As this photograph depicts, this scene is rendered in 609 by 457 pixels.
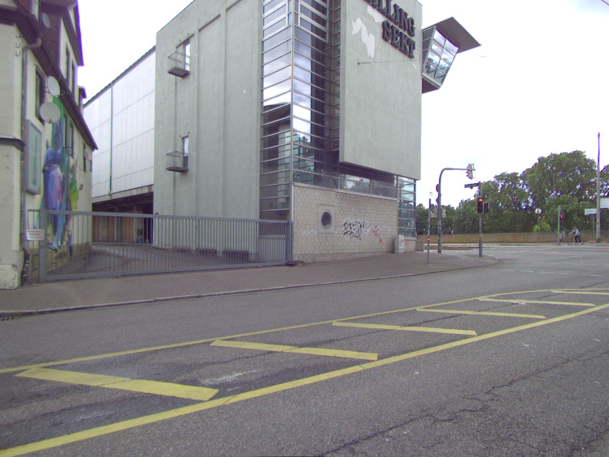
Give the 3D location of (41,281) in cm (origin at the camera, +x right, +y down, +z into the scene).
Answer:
(-721, 140, 1003)

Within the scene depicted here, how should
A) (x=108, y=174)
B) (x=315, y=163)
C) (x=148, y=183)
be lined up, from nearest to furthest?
(x=315, y=163) < (x=148, y=183) < (x=108, y=174)

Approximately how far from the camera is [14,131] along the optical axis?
9.55 metres

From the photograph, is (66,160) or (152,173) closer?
(66,160)

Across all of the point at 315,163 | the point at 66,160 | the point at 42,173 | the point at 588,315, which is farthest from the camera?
the point at 315,163

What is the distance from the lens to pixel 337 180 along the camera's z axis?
20342mm

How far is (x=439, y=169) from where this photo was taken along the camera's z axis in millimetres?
26706

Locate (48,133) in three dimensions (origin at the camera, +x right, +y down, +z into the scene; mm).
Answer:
(-9293, -3296, 13353)

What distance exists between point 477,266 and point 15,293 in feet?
50.8

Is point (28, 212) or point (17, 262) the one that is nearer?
point (17, 262)

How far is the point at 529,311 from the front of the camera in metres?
6.83

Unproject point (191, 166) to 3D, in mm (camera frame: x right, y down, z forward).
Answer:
(-7102, -3717, 23394)

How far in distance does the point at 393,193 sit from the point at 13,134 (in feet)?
66.3

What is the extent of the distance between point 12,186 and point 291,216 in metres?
10.8

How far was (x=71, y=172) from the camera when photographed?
17414 mm

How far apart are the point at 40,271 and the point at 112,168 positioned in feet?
99.6

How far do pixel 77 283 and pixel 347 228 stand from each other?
13.9 metres

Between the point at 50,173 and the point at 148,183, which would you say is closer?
the point at 50,173

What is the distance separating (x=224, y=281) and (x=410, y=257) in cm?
1079

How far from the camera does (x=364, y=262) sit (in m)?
17.0

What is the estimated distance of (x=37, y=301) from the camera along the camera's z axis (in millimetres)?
7873

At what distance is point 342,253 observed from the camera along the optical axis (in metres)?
20.4

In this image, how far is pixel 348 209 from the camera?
68.3 ft
